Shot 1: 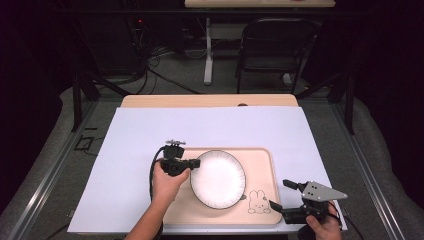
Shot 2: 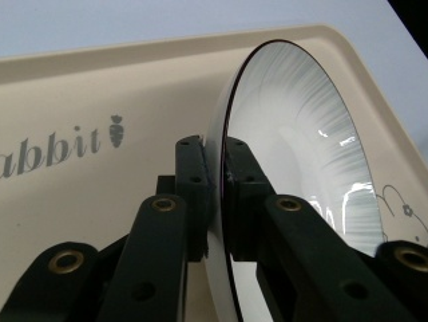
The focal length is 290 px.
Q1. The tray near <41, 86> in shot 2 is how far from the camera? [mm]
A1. 150

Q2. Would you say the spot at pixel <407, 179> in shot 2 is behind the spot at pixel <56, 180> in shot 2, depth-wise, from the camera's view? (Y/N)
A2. Y.

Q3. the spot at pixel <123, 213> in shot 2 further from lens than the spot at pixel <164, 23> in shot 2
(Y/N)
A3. N.

